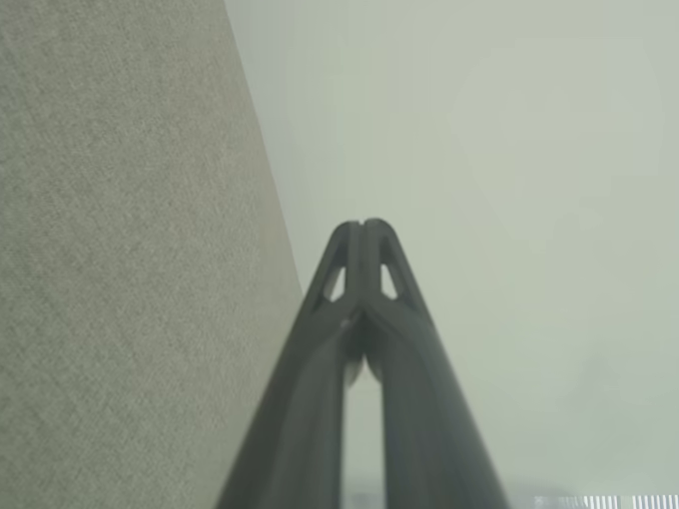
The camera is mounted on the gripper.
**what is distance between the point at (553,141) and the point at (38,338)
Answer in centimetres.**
63.8 centimetres.

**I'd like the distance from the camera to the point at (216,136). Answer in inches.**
13.3 inches.

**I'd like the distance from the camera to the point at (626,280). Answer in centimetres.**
79.9 centimetres.

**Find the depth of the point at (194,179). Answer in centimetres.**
30.6 centimetres.

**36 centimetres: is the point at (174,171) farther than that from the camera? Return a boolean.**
False

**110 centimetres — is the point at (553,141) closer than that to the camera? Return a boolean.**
True

